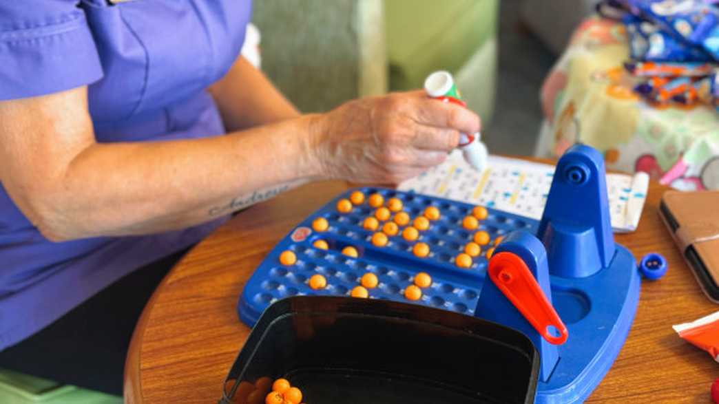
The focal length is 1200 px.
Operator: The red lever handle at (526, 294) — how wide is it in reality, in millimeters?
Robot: 20 millimeters
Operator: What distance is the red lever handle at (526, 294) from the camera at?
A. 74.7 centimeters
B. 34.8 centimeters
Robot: A
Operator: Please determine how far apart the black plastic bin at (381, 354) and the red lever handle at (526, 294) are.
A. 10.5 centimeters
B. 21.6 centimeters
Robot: A
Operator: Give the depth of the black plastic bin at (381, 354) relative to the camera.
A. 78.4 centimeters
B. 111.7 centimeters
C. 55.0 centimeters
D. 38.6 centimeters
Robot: A
